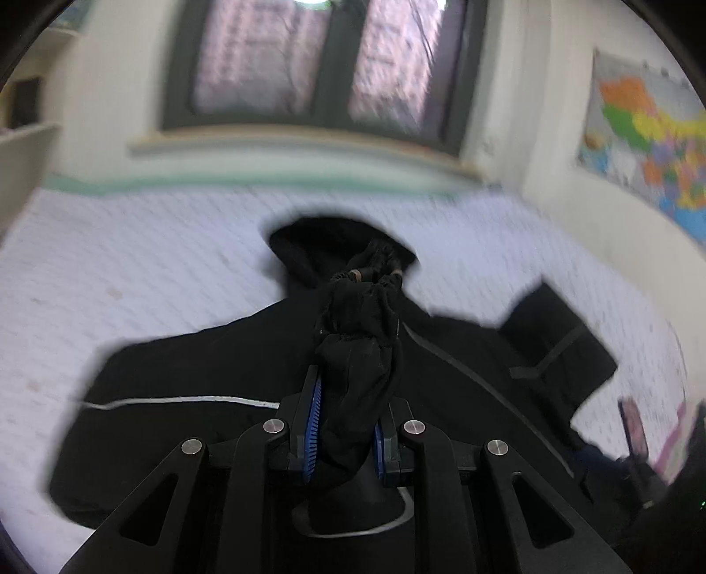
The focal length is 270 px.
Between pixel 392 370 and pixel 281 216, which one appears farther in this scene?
pixel 281 216

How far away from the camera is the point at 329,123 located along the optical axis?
2.645 feet

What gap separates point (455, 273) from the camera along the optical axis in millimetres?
573

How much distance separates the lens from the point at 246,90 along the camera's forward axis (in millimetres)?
665

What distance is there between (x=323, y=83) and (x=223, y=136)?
0.399 m

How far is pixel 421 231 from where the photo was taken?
710mm

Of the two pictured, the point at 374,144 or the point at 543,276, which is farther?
the point at 374,144

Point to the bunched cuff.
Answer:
(371, 278)

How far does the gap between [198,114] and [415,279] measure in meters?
0.838

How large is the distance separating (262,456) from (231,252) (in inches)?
18.02

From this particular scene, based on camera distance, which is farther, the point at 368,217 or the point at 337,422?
the point at 368,217

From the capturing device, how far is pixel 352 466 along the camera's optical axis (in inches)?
3.22

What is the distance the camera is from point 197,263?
1.350 feet

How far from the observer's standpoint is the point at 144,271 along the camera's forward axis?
362 mm

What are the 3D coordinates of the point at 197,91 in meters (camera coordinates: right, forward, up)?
(-0.500, 0.601, 0.694)

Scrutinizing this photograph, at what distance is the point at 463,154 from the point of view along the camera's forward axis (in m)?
1.010

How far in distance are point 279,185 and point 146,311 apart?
53.2cm

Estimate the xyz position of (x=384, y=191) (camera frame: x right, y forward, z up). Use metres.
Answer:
(0.129, 0.894, 0.378)
